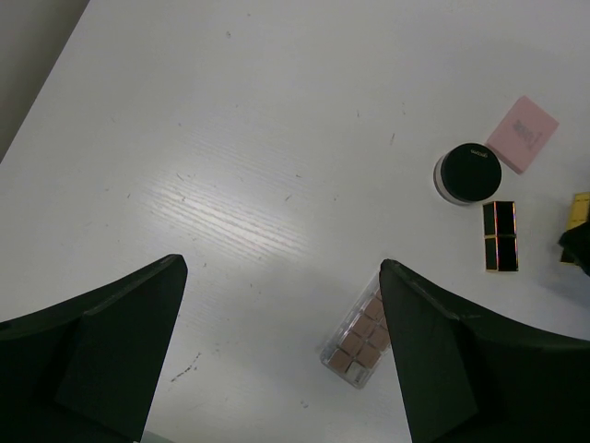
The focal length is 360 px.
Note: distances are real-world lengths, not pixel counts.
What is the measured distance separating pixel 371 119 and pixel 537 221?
0.708 feet

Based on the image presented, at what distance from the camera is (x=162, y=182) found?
1.247 ft

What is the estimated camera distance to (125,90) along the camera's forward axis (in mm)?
388

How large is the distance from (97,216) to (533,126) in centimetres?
48.5

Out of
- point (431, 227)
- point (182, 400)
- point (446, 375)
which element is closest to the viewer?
point (446, 375)

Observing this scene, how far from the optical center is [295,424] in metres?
0.362

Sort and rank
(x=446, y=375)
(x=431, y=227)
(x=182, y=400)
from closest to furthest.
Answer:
(x=446, y=375), (x=182, y=400), (x=431, y=227)

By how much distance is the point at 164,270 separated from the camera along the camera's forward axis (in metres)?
0.129

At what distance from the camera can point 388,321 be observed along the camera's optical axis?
13.8 cm

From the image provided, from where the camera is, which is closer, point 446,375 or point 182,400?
point 446,375

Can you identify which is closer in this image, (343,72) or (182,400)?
(182,400)

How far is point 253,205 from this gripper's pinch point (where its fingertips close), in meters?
0.239

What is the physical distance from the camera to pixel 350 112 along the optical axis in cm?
39.9

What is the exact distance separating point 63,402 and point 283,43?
409 mm

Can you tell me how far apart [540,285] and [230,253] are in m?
0.337

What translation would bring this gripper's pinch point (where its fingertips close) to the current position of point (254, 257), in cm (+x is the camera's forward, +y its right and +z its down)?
(22.8, -3.6, 1.8)

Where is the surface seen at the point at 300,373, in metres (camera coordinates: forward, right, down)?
(0.368, 0.006, 0.151)

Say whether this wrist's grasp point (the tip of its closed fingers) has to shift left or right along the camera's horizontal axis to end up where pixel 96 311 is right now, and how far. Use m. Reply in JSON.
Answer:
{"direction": "left", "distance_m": 0.042}

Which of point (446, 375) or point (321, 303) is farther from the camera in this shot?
point (321, 303)

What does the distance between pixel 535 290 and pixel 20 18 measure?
61.0 centimetres

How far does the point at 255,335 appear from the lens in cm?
36.9

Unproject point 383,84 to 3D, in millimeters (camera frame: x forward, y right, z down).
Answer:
(405, 99, -157)

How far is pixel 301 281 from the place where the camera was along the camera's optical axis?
377 mm

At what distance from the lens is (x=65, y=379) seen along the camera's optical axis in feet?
0.244

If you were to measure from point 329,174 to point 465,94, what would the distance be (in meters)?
0.183

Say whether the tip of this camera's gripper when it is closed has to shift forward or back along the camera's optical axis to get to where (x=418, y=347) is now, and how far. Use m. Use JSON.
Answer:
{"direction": "back", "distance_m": 0.045}

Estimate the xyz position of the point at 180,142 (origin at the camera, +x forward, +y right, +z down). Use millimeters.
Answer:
(385, -122, -88)
